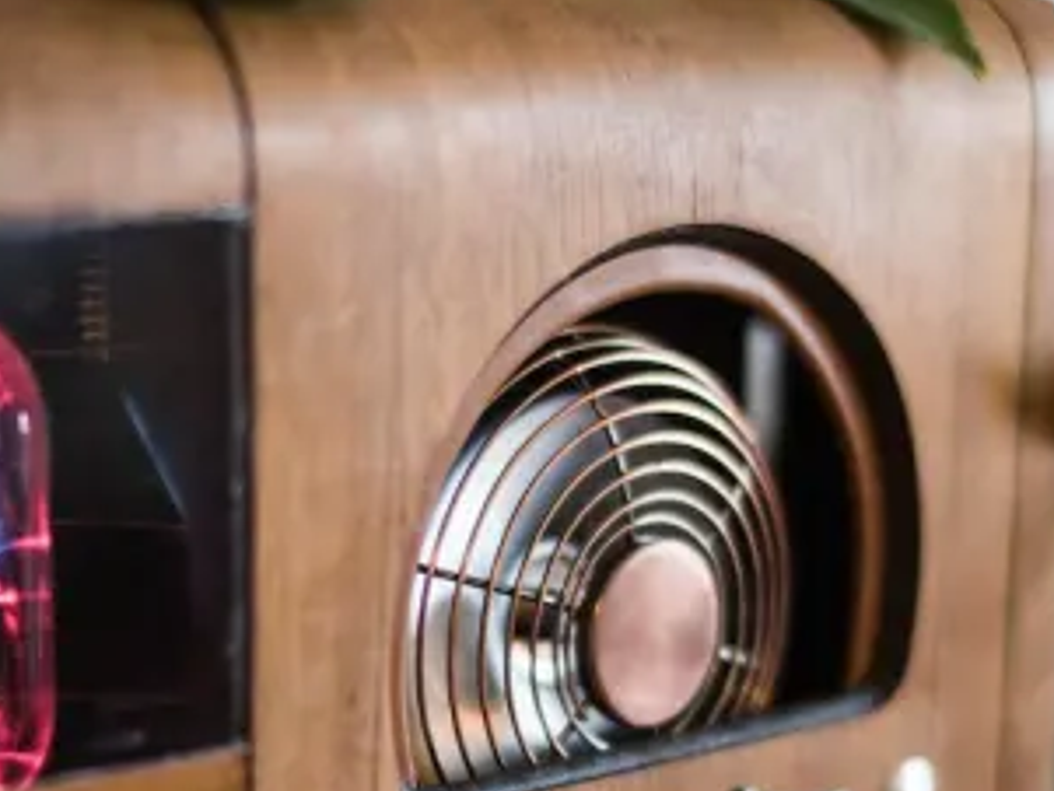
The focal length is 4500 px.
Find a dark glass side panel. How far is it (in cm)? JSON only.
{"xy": [99, 491], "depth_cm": 84.8}
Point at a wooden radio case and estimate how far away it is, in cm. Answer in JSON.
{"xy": [225, 596], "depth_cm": 85.3}
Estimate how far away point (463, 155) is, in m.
0.872
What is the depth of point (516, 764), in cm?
93.8
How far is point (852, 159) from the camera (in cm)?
95.8
